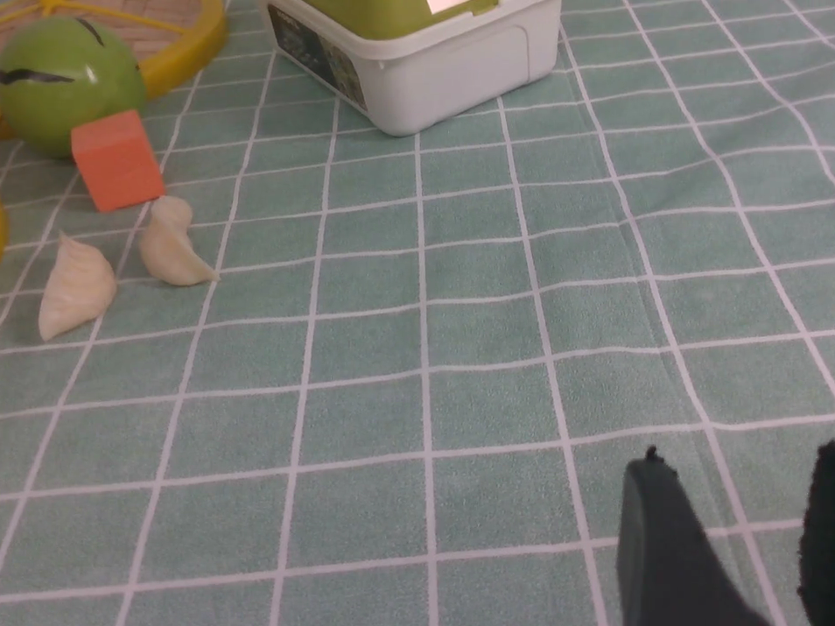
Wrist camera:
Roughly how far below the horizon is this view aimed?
41 deg

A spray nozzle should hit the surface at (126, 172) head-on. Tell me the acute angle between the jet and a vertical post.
88 deg

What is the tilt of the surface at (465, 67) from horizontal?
81 deg

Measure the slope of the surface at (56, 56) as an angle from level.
30 deg

